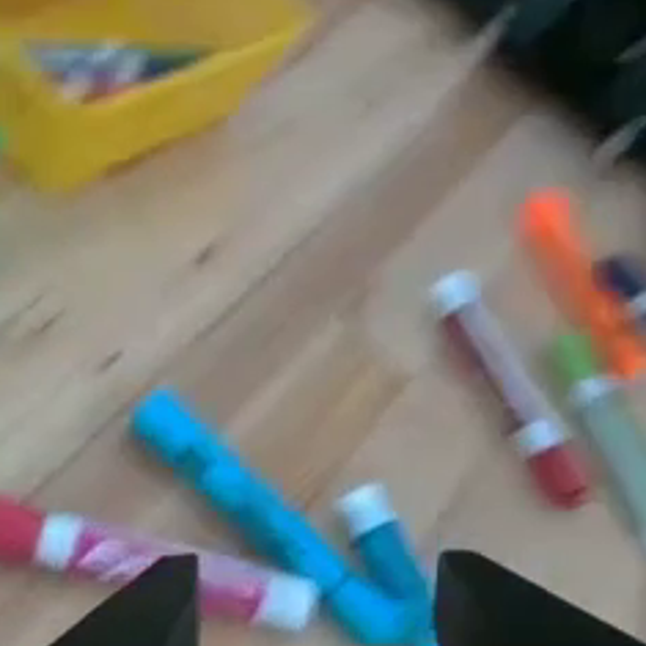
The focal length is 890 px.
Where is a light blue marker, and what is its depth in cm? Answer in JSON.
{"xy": [377, 617], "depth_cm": 30.9}
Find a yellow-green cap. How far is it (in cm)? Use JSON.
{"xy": [573, 353], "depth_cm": 43.3}
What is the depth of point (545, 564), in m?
0.372
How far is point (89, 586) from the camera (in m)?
0.290
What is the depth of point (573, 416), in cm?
42.4
